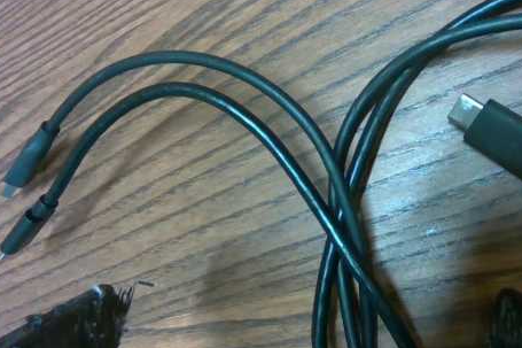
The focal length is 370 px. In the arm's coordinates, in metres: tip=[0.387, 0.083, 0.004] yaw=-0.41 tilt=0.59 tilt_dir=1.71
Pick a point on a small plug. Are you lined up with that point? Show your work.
Small plug: at (32, 154)
Where the gripper would land: (328, 294)
Error right in the picture: about -0.125 m
Error up in the picture: about 0.044 m
Picture right, in the arm's axes = (cos(yaw), sin(yaw)) = (cos(-0.41), sin(-0.41)) = (0.917, -0.399)
Picture up, in the arm's axes = (-sin(yaw), cos(yaw)) = (0.399, 0.917)
Move = error right * picture right + error up * picture up = -0.125 * (0.917, -0.399) + 0.044 * (0.399, 0.917) = (-0.097, 0.090) m
Target = tip + move = (0.387, 0.083) + (-0.097, 0.090) = (0.290, 0.173) m
Distance to move = sqrt((-0.097)^2 + 0.090^2) = 0.132 m
Lined up (within 0.02 m)? 0.132 >= 0.02, so no
